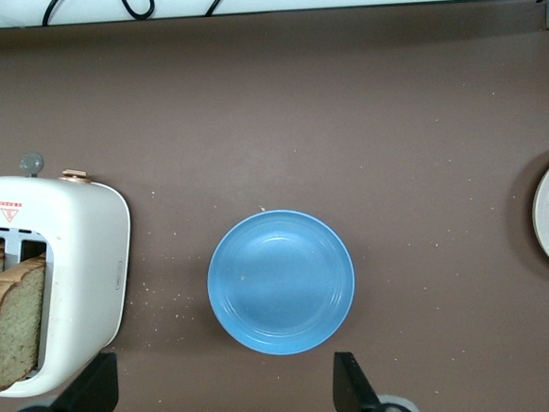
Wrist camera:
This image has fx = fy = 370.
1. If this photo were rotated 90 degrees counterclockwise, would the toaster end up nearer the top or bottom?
bottom
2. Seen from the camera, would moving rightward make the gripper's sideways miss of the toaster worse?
yes
